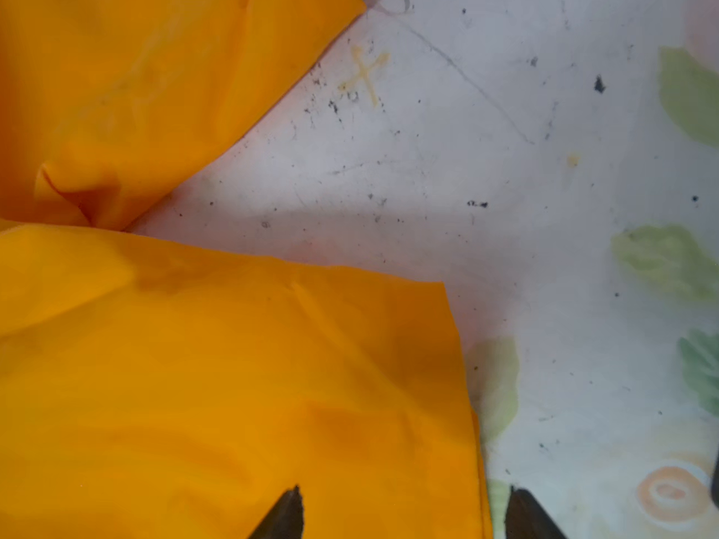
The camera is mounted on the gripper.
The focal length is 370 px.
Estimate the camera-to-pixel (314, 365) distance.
Its depth is about 14.2 cm.
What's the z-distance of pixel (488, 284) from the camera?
Its depth is about 15.0 cm.
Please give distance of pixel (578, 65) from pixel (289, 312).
My estimate is 14.0 cm.
